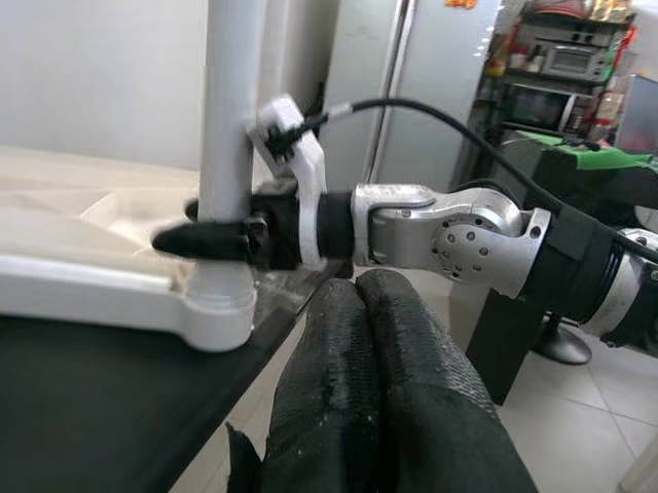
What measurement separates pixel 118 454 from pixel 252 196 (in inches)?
6.99

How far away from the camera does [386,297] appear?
0.079 meters

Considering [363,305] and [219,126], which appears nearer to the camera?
[363,305]

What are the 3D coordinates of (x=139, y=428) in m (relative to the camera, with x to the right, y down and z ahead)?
(-0.119, 0.113, 0.257)

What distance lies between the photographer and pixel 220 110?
26.7cm

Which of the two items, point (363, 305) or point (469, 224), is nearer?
point (363, 305)

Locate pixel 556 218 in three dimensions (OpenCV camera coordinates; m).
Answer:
(0.136, -0.017, 0.252)

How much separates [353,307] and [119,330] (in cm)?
30.8

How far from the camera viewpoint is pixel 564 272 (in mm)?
249

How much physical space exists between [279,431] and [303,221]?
0.221 m

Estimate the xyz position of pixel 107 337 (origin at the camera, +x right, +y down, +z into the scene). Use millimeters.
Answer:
(-171, 70, 318)

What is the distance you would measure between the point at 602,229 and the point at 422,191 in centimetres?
11.0

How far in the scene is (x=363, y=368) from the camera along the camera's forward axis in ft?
0.212

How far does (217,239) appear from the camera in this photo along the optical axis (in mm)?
282

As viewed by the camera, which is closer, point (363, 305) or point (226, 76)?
point (363, 305)

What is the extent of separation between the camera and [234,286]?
0.307m

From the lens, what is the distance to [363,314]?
0.249ft

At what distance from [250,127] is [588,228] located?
21.7 cm

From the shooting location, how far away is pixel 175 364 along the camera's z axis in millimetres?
311

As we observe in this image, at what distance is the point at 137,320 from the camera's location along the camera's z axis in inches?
12.73

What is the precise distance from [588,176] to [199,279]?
3.003ft
